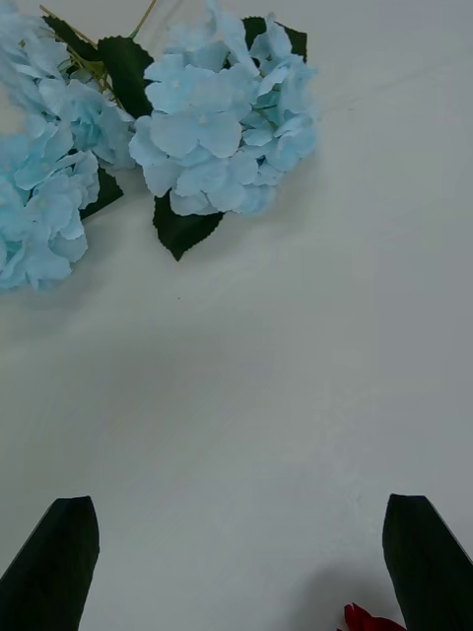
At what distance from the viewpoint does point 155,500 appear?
1.028 feet

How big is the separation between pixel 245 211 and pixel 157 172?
0.273ft

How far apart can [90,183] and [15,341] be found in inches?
6.24

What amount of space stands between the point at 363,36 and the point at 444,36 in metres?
0.08

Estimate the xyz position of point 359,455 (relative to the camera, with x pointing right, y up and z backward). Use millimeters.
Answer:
(102, -110, -307)

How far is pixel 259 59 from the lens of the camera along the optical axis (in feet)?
1.00

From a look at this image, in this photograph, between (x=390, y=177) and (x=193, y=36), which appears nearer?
(x=193, y=36)

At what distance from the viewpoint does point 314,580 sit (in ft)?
0.96

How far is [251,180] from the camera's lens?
320 millimetres

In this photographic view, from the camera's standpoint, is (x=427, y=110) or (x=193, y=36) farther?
(x=427, y=110)

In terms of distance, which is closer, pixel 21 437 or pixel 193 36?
pixel 193 36

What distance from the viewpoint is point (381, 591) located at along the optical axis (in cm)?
28.8

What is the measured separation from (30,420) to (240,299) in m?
0.21

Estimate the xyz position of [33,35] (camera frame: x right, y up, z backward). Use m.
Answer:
(-0.163, 0.232, -0.315)

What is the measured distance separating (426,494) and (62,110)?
0.41 metres

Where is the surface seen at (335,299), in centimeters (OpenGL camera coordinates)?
(8.9, 1.5, -33.2)

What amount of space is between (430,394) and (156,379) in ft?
0.74

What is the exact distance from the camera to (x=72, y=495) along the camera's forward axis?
0.32 metres

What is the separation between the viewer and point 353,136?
35.8cm

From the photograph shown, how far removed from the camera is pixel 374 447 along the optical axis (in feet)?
1.01

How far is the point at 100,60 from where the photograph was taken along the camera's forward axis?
1.163 ft
